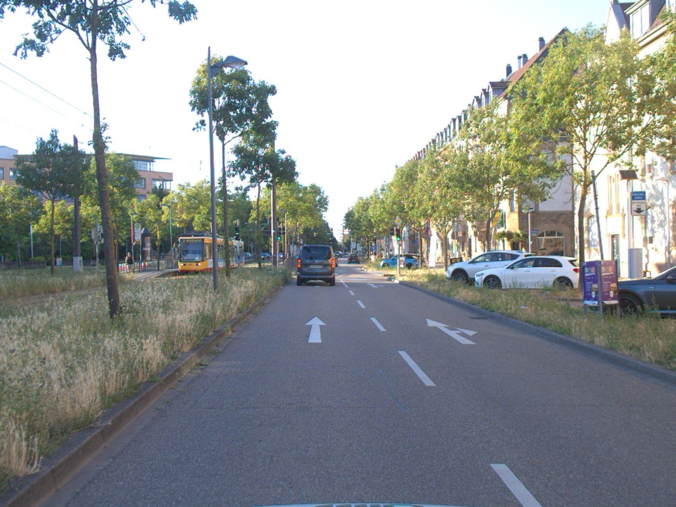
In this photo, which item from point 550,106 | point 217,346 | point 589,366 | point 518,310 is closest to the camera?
point 589,366

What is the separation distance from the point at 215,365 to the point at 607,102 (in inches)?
617

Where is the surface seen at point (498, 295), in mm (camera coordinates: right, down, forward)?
(4427, 1117, 18958)

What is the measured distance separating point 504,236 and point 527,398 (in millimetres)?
58106

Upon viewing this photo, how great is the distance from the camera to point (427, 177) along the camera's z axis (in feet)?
159

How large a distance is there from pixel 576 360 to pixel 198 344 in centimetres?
552

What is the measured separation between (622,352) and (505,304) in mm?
7439

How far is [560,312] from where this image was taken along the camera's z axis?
15.0 metres

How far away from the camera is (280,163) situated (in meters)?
36.0

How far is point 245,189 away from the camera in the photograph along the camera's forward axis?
36736mm

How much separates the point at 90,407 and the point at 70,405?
16 cm

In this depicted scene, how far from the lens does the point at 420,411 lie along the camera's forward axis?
670cm

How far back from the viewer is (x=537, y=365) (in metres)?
9.62

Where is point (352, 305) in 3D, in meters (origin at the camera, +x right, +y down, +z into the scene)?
(0.44, 1.47, 20.42)

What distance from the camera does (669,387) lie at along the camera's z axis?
8.11 meters

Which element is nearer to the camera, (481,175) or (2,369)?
(2,369)

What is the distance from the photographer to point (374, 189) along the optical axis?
73.9m

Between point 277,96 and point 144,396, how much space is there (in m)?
17.9

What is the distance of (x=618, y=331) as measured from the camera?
11.4 metres

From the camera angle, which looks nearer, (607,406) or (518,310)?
(607,406)

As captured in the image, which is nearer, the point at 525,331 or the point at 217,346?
the point at 217,346

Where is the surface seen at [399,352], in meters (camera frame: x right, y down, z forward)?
(0.97, 1.48, 10.79)

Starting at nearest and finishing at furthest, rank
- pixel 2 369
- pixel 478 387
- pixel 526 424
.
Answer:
pixel 2 369 < pixel 526 424 < pixel 478 387
